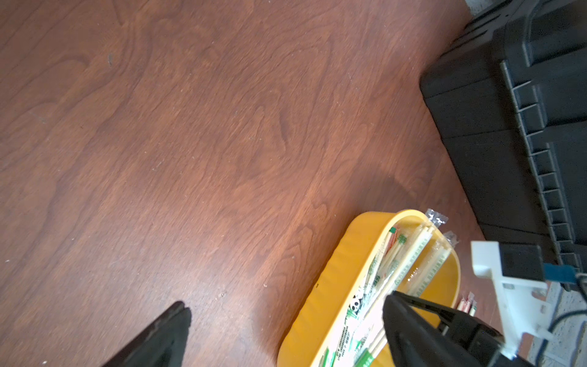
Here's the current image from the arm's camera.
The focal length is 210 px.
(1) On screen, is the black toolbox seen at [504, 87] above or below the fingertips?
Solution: above
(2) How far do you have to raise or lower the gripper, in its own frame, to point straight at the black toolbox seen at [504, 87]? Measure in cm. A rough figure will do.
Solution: 8 cm up
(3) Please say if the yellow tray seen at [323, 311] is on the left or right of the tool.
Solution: right
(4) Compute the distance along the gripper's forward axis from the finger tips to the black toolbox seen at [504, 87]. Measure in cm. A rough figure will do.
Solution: 18 cm
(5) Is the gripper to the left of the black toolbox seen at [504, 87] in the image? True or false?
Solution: true
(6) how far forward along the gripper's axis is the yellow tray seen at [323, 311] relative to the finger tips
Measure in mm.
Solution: 69 mm
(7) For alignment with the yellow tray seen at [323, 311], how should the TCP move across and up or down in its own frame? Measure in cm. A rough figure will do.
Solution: 3 cm right, then 11 cm down
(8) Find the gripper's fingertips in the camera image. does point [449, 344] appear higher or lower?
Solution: lower
